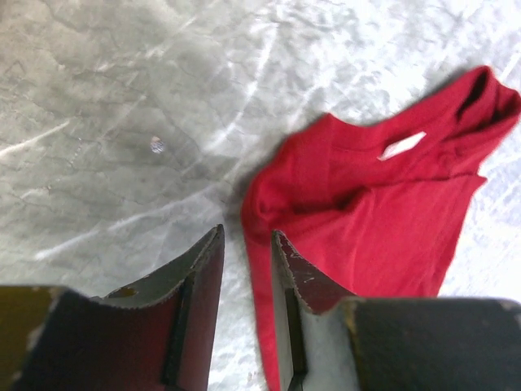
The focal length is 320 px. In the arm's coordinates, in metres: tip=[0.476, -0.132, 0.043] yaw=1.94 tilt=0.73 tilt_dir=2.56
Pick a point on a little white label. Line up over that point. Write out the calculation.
Little white label: pixel (405, 144)
Spot straight below the gripper: (219, 211)
Gap right in the image ≈ 0.135 m
Gap up in the image ≈ 0.017 m
Image right, in the arm's axes = (cos(yaw), sin(yaw)) = (cos(1.94), sin(1.94)) = (-0.361, 0.933)
Image up, in the arm's axes = (-sin(yaw), cos(yaw)) = (-0.933, -0.361)
Move = gap right × image right + gap up × image up = 0.135 × (-0.361, 0.933) + 0.017 × (-0.933, -0.361) = (-0.065, 0.120) m
New position = tip + move = (0.476, -0.132) + (-0.065, 0.120) = (0.411, -0.012) m
Distance to move = √((-0.065)² + 0.120²) = 0.136 m
Lined up already (within 0.02 m)? 0.136 ≥ 0.02, so no
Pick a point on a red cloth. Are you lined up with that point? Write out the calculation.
Red cloth: pixel (377, 223)
Spot straight below the gripper: (219, 211)
Gap right in the image ≈ 0.132 m
Gap up in the image ≈ -0.048 m
Image right, in the arm's axes = (cos(yaw), sin(yaw)) = (cos(1.94), sin(1.94)) = (-0.361, 0.933)
Image up, in the arm's axes = (-sin(yaw), cos(yaw)) = (-0.933, -0.361)
Move = gap right × image right + gap up × image up = 0.132 × (-0.361, 0.933) + (-0.048) × (-0.933, -0.361) = (-0.003, 0.140) m
New position = tip + move = (0.476, -0.132) + (-0.003, 0.140) = (0.473, 0.008) m
Distance to move = √((-0.003)² + 0.140²) = 0.140 m
Lined up (within 0.02 m)? 0.140 ≥ 0.02, so no
